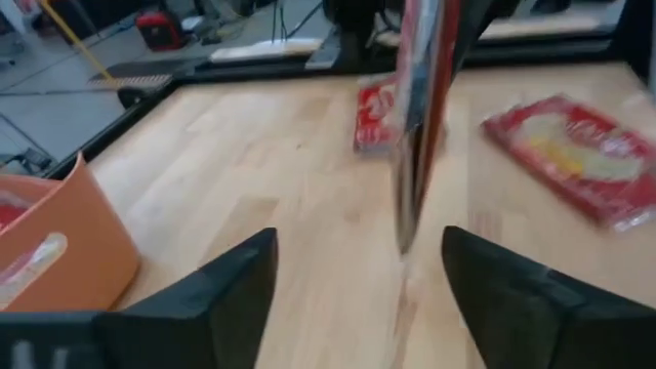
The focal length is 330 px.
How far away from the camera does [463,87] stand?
455 millimetres

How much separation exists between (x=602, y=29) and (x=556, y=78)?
0.102m

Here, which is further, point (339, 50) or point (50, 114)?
point (50, 114)

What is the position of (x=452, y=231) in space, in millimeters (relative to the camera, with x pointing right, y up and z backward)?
(37, -13, -102)

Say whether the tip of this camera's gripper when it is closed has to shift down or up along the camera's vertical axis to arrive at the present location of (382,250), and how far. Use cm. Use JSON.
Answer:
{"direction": "down", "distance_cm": 3.4}

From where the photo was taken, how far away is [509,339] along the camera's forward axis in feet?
0.239

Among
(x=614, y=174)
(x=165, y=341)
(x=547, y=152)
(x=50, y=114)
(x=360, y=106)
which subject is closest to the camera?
(x=165, y=341)

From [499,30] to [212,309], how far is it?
0.609 metres

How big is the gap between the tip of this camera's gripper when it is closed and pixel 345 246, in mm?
189

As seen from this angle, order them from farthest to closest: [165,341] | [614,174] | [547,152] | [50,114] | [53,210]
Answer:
[50,114] > [547,152] > [614,174] > [53,210] > [165,341]

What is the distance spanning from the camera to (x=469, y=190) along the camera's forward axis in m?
0.315

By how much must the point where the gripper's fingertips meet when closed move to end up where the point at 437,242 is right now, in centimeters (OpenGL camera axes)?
(8.0, -2.7, -17.0)

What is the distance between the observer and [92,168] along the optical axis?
1.599 ft

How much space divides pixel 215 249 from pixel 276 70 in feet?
1.223

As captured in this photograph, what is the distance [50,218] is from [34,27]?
5.716 m

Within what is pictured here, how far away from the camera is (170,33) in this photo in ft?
12.491

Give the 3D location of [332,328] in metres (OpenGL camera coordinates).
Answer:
(0.002, -0.103, -0.243)

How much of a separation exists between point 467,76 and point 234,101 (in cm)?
37.1

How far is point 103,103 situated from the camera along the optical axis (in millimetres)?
3026

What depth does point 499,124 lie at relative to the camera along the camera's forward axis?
0.358 metres

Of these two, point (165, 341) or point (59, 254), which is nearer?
point (165, 341)

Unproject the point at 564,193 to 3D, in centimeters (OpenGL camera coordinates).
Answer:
(20.0, -0.4, -28.1)

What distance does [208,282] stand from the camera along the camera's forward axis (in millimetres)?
68

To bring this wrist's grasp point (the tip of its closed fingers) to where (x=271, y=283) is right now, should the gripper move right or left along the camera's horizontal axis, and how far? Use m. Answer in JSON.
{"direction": "left", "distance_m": 0.027}

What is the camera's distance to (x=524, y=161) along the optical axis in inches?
12.61

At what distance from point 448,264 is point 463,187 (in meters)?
0.238
